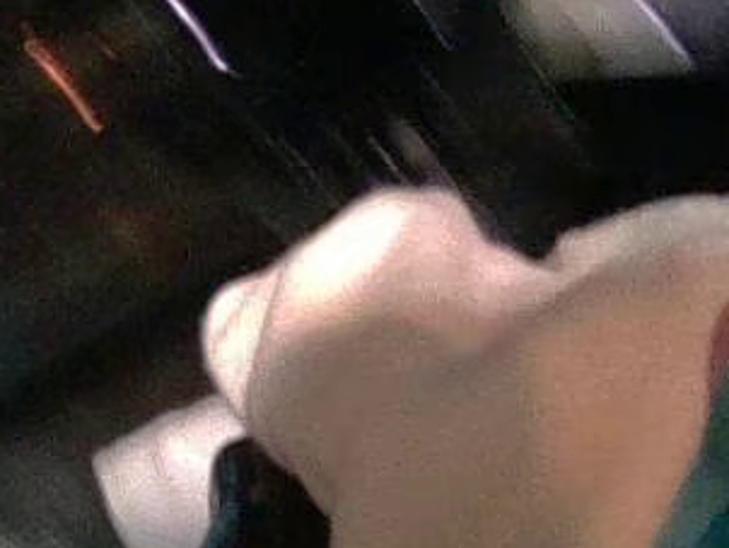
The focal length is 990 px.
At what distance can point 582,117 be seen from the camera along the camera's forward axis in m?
0.403

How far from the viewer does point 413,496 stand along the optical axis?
0.206ft

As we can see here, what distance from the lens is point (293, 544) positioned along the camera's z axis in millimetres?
69

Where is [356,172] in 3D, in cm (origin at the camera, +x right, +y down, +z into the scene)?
(-0.4, -3.7, 37.5)

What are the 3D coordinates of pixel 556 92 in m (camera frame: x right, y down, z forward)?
(0.075, -0.070, 0.399)

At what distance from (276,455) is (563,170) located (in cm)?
33.5

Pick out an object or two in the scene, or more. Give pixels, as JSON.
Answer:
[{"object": "pale pink cloth", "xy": [479, 435]}]

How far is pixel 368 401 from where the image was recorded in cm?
7.3

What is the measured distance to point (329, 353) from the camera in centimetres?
8.1

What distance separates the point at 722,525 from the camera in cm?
7.9

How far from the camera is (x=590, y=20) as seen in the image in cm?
40.1

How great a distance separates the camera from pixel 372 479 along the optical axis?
6.7cm
